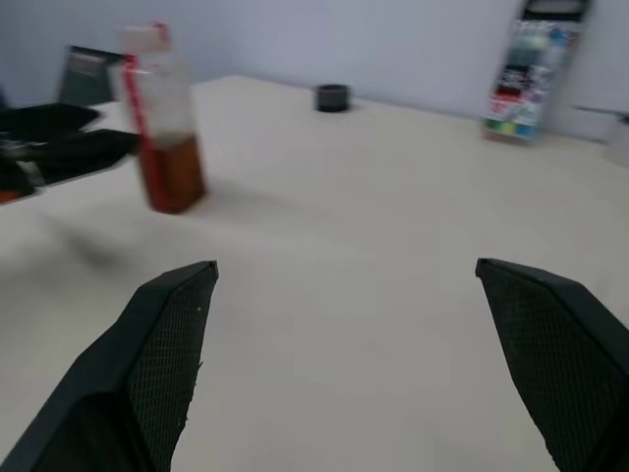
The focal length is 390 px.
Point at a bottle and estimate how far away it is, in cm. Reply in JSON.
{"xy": [155, 86], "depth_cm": 33.6}
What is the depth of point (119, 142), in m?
0.30
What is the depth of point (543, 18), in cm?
52.6
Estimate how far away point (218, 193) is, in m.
0.42
